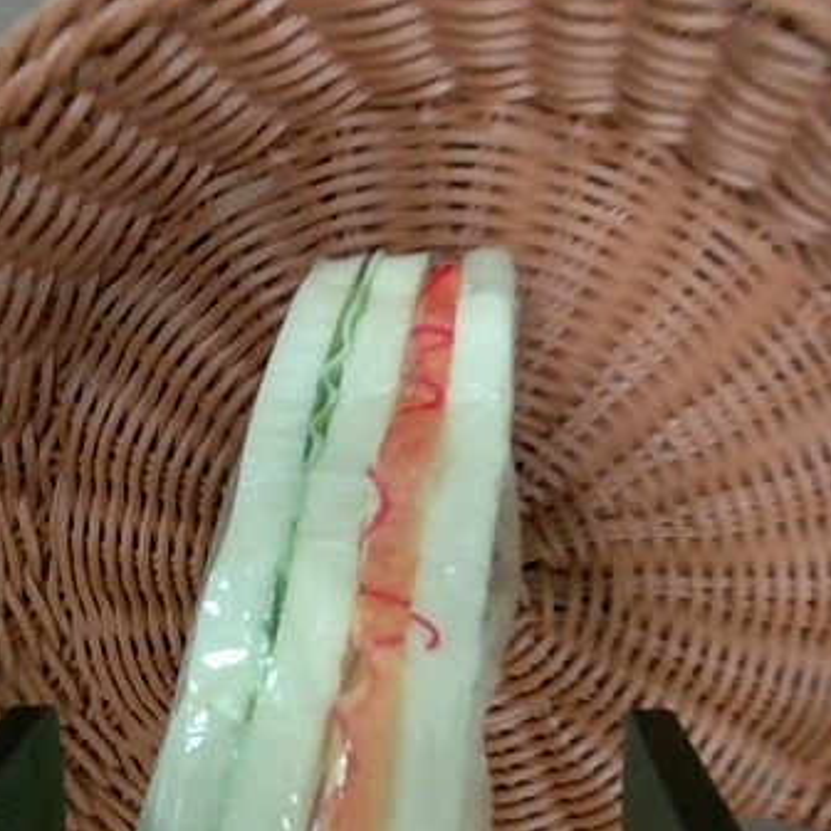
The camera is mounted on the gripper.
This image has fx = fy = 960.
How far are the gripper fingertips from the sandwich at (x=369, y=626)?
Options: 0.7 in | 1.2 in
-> 0.7 in
